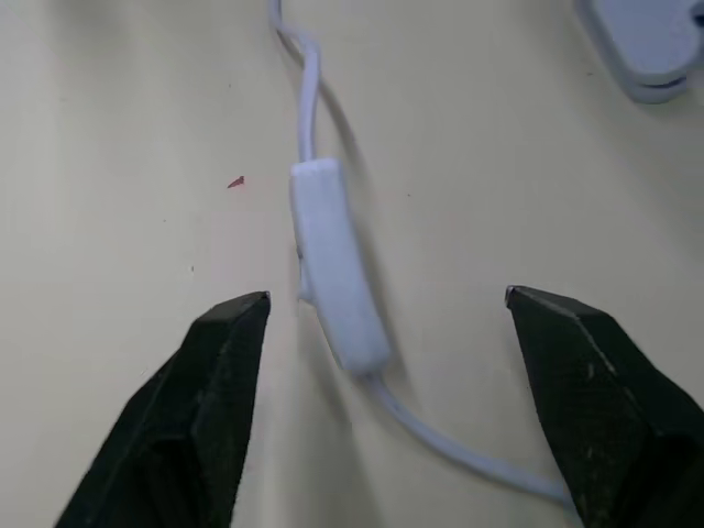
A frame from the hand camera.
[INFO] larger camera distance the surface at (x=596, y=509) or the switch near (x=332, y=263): The switch near (x=332, y=263).
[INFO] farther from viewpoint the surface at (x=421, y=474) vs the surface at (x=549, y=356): The surface at (x=421, y=474).
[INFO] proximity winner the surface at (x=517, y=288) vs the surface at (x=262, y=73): The surface at (x=517, y=288).
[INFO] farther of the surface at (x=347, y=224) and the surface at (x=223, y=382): The surface at (x=347, y=224).
